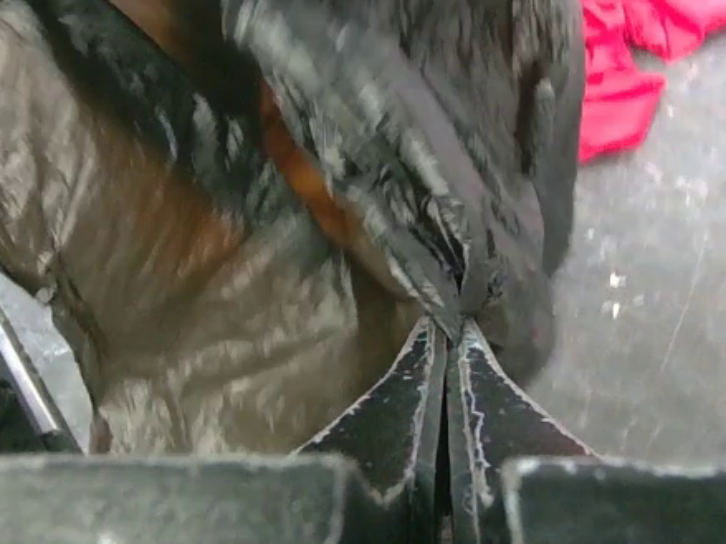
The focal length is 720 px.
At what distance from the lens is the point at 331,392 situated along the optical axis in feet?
0.70

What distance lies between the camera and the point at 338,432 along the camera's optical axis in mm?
86

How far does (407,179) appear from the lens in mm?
136

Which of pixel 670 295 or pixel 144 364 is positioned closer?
pixel 144 364

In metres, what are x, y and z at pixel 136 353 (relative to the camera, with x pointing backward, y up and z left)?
(-0.231, -0.025, 0.069)

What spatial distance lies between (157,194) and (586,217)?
380 millimetres

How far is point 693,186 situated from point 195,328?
1.393 ft

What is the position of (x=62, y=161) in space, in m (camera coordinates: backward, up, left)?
(-0.221, 0.033, 0.087)

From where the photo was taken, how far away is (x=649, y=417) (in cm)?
42.6

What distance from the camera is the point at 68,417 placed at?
1.826ft

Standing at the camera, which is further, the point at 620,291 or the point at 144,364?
the point at 620,291

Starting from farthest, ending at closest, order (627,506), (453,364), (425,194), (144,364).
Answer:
(144,364), (425,194), (453,364), (627,506)

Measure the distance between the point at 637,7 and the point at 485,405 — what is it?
61.6 cm

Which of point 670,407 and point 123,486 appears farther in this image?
point 670,407

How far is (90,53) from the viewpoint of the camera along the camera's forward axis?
229mm

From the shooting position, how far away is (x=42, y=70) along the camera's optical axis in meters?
0.22

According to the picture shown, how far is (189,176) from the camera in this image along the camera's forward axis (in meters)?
0.23

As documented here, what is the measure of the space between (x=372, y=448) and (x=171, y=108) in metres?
0.18

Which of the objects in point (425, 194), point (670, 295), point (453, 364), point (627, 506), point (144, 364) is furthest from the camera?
point (670, 295)

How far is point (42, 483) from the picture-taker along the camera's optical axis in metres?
0.04

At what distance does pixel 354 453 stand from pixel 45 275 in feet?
0.55

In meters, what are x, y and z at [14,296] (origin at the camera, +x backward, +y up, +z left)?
(-0.649, -0.020, 0.294)

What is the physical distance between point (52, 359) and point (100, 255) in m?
0.41
